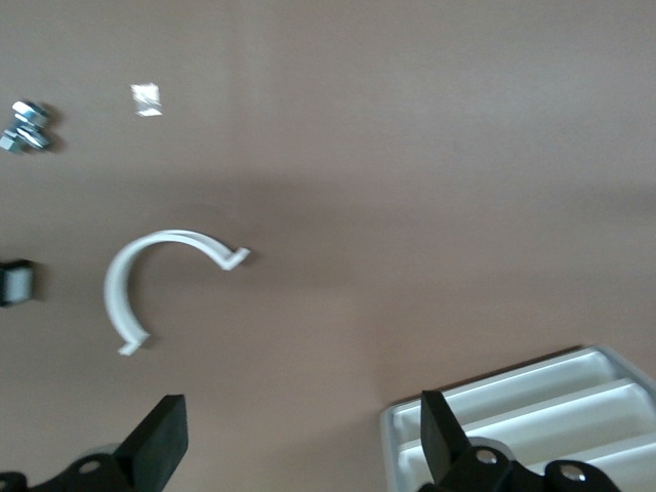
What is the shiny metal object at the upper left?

A metal fitting, like a bolt or connector

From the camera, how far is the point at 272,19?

0.393 meters.

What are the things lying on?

A plain brownish-grey surface

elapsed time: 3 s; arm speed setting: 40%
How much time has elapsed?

3 seconds have elapsed.

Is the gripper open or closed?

The gripper is open.

